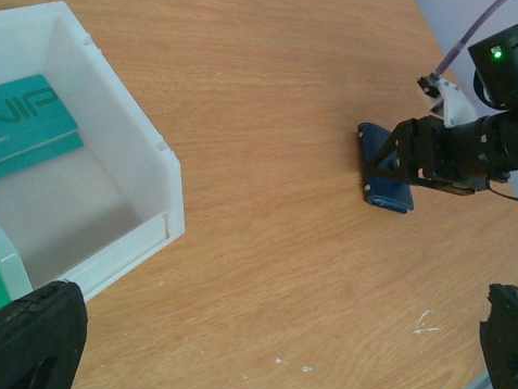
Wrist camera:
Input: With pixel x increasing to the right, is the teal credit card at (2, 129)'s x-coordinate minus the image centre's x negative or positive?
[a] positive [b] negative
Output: [b]
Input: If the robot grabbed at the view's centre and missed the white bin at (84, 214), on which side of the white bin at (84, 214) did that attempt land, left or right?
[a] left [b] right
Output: [b]
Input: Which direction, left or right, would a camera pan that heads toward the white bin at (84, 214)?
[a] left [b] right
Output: [a]
